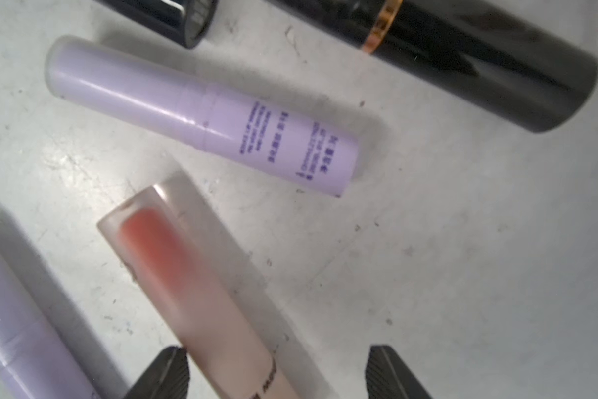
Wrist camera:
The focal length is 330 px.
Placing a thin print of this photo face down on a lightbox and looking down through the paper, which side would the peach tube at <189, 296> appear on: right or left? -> Right
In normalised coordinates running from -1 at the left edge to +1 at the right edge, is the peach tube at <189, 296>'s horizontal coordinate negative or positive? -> Negative
